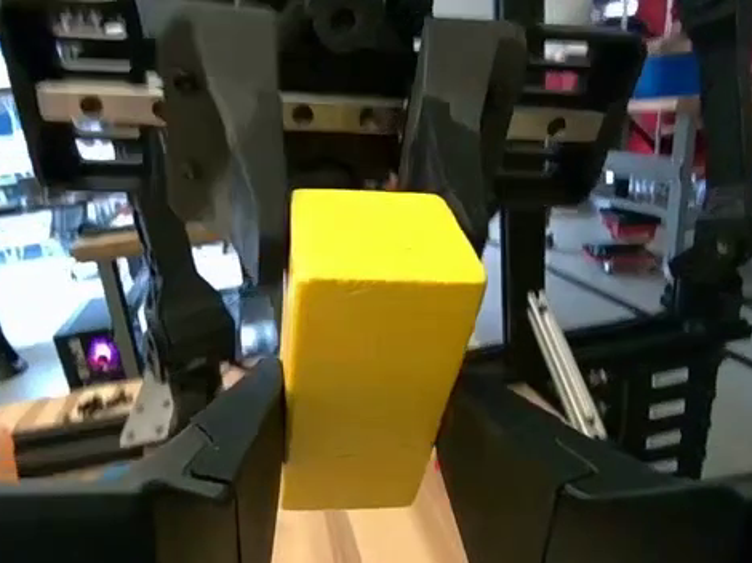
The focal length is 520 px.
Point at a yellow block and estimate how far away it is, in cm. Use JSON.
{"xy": [384, 277], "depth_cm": 7.9}
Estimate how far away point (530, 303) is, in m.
0.537
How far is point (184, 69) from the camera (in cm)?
13.7
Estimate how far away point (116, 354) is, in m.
2.051
